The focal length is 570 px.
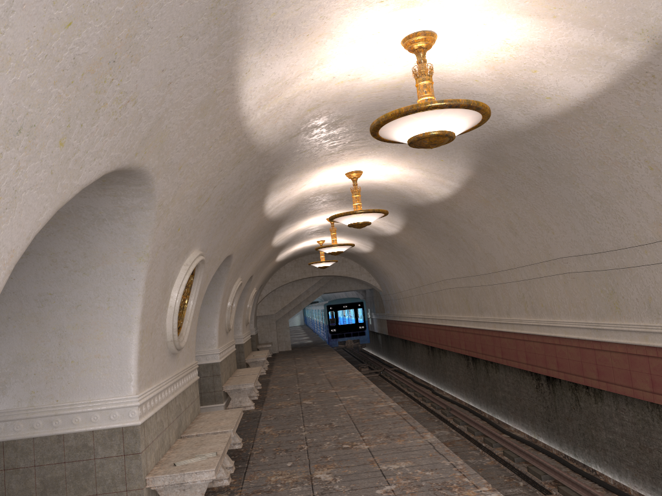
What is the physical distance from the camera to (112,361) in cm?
505

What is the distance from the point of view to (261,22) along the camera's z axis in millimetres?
3595

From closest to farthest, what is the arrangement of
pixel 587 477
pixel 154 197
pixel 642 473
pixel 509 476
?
pixel 154 197, pixel 642 473, pixel 587 477, pixel 509 476

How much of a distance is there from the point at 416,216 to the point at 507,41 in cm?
749

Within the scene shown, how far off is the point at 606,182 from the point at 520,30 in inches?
97.2

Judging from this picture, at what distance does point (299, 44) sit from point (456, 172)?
503 cm

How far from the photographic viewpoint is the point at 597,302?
776 centimetres

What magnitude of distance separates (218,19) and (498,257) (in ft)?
27.3

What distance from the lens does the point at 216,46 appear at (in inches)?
136

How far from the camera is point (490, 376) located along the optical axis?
498 inches

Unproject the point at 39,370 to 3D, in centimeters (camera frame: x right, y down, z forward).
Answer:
(-254, 107, 499)

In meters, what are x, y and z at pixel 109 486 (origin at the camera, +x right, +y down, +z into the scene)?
(-1.91, 2.06, 4.94)

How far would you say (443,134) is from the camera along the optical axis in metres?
4.62

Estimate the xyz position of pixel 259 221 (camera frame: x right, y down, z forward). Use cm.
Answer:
(-125, -46, 1000)

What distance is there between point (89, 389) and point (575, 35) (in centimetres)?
505

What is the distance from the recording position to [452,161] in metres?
8.40

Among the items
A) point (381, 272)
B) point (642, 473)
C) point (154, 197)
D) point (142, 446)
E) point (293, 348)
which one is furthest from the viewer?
point (293, 348)

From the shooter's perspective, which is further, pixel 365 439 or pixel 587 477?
pixel 587 477

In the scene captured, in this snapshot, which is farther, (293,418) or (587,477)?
(293,418)

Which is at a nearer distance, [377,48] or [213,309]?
[377,48]

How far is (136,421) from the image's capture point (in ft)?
16.4

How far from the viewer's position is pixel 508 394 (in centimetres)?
1168

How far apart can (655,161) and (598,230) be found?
173 centimetres
